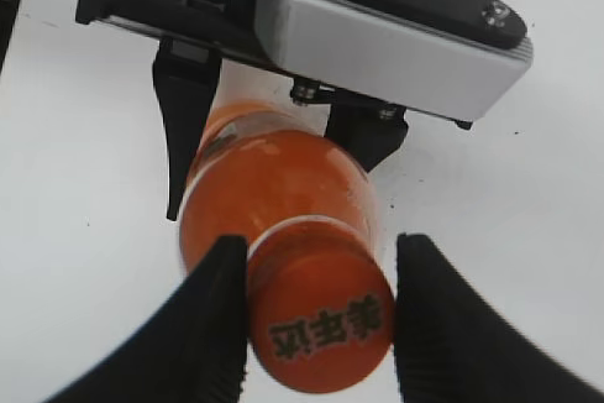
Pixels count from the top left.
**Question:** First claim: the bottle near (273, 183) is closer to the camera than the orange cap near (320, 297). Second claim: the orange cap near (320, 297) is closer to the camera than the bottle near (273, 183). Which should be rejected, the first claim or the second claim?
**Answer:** the first claim

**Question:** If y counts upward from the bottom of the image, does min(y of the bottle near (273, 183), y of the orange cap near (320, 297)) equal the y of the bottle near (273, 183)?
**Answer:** no

